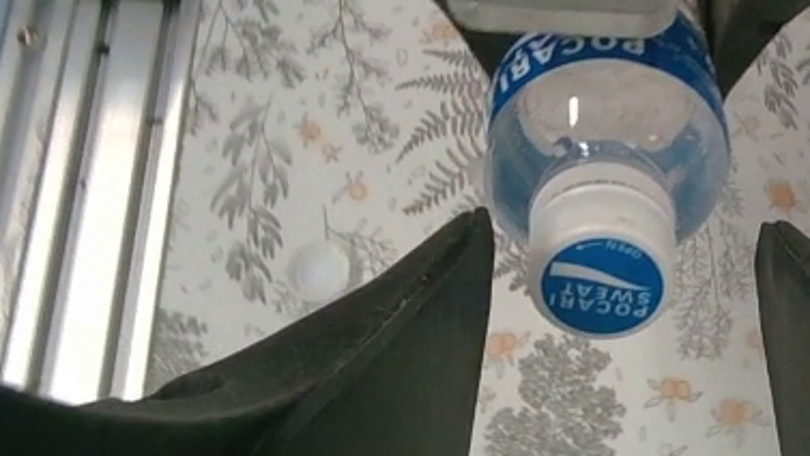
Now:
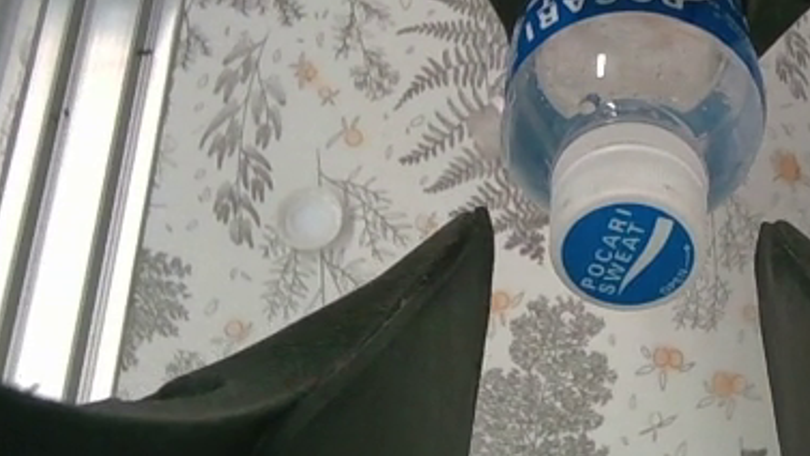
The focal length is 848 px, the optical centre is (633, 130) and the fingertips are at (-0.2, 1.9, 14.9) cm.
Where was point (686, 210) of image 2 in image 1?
[654, 243]
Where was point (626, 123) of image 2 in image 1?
[595, 163]
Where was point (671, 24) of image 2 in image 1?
[634, 68]
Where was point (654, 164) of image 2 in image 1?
[622, 201]
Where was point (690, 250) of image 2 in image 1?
[660, 279]
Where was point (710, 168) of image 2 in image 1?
[677, 202]
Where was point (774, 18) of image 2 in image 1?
[739, 52]
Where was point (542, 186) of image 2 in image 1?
[524, 224]
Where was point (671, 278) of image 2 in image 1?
[646, 306]
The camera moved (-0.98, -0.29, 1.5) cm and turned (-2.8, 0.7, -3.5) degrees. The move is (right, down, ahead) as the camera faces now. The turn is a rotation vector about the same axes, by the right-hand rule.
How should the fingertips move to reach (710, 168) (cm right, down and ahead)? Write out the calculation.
Match in image 1: (677, 202)
Lens distortion: small
With the camera's turn undone = (677, 202) rotated by (2.8, -0.7, 3.5) degrees = (663, 163)
Shift in x = 663 − 710 = -47 px
Pixels from centre = 663 − 633 = 30 px
Depth = (focal length × move right − pixels from centre × move ahead) ÷ shift = (848 × (-0.98) − 30 × 1.5) ÷ (-47) = (-831.04 − 45) ÷ (-47) = -876.04 ÷ (-47) = 18.6 cm
Right of the camera = (x − centre x) × depth ÷ focal length = (710 − 633) × 18.6 ÷ 848 = 1.7 cm
Down from the camera = (y − centre y) × depth ÷ focal length = (168 − 130) × 18.6 ÷ 848 = 0.8 cm
Offset = (right, down, depth) − fingertips = (1.7, 0.8, 18.6) − (-0.2, 1.9, 14.9) = (1.9, -1.1, 3.7) cm
Between the fingers? no
